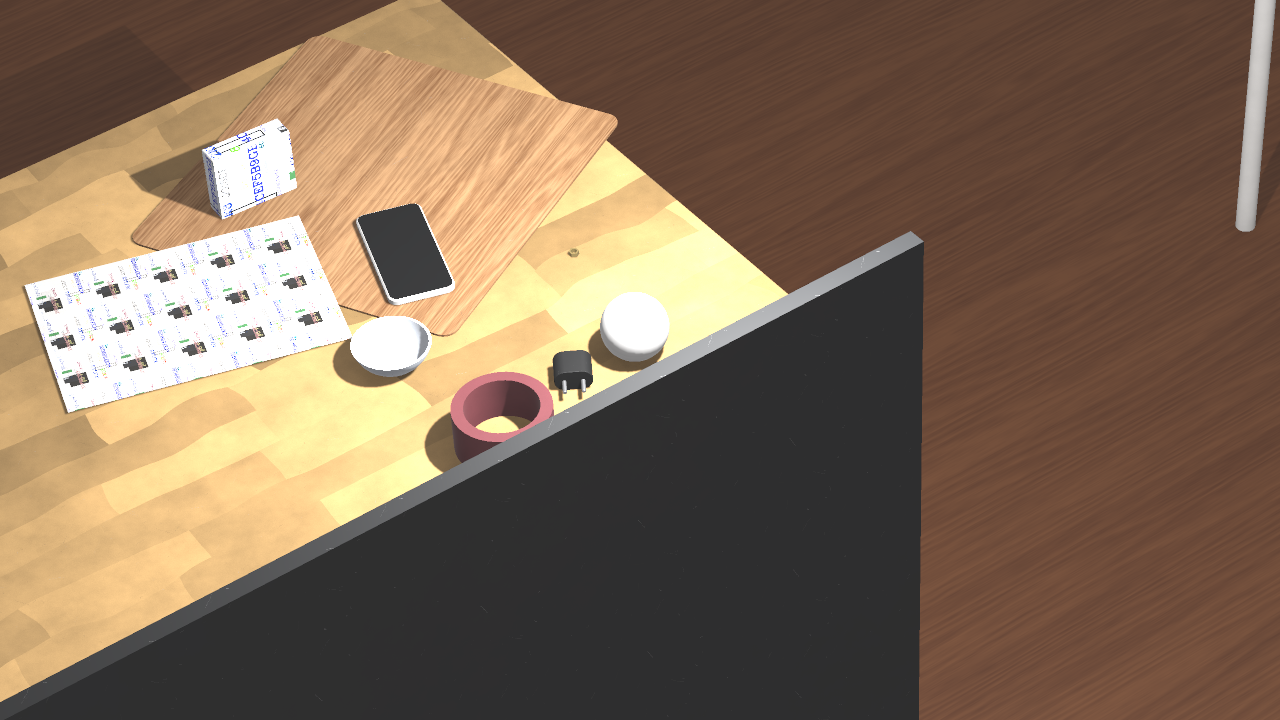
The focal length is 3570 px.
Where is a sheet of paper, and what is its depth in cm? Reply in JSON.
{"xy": [185, 313], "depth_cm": 367.4}
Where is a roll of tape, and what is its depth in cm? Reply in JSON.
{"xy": [493, 404], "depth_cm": 352.9}
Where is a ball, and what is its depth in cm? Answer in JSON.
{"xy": [634, 326], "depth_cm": 354.4}
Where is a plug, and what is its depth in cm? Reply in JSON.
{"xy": [572, 370], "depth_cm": 355.0}
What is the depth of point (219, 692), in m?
3.144
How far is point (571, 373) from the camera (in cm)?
355.0
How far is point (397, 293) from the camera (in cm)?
367.0
